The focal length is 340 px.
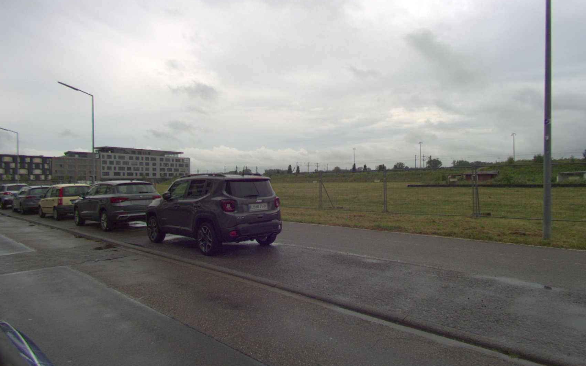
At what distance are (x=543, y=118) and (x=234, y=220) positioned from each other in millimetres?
7239

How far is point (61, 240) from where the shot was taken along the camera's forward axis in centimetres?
994

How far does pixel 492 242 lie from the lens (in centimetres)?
767

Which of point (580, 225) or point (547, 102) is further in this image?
point (580, 225)

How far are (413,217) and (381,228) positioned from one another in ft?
8.59

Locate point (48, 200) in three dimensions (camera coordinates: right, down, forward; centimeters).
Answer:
(-1081, 77, 1543)

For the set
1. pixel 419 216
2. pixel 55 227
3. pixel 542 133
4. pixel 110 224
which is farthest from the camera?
pixel 55 227

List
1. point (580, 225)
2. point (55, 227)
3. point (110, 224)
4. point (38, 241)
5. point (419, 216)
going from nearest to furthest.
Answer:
point (580, 225) → point (38, 241) → point (110, 224) → point (419, 216) → point (55, 227)

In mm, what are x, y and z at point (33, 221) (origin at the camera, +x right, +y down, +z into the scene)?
(-11763, 1716, 15804)

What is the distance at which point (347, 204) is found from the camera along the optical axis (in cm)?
2089

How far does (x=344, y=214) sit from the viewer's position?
1378 cm

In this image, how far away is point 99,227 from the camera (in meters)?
11.3

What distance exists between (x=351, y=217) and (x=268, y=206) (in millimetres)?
6113

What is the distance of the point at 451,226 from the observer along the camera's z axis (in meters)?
9.52

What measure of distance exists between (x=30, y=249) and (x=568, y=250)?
465 inches

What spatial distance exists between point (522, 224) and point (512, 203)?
29.2ft

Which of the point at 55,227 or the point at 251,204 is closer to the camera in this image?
the point at 251,204

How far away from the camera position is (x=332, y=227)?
10.4m

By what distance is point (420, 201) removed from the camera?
20.3 m

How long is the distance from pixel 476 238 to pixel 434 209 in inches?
317

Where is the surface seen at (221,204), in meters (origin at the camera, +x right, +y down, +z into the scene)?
(-1.40, 0.41, 6.71)

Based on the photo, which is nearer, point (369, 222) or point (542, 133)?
point (542, 133)

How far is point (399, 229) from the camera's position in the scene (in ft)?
31.6
